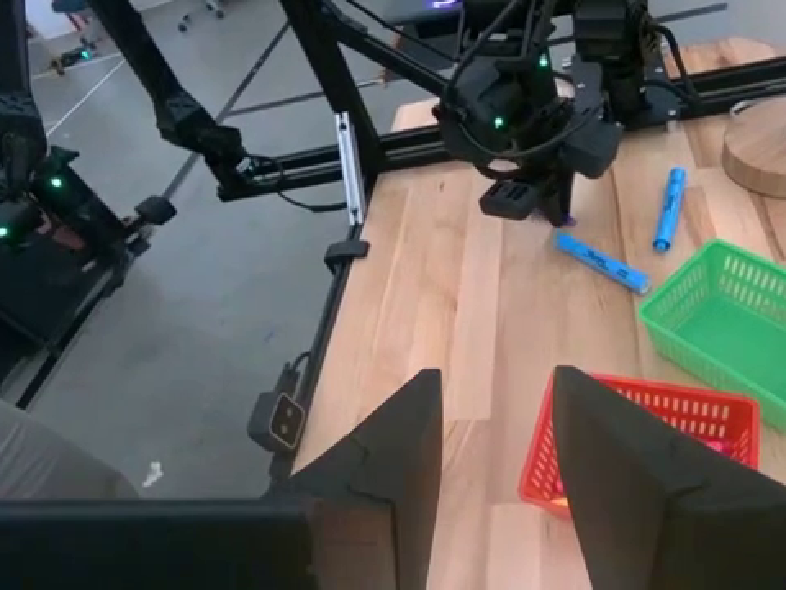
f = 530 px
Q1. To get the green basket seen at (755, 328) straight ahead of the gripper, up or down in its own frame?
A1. down

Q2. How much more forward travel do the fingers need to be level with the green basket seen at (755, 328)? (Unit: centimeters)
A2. 34 centimeters

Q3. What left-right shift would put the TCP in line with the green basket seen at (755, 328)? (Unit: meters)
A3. right by 0.26 meters

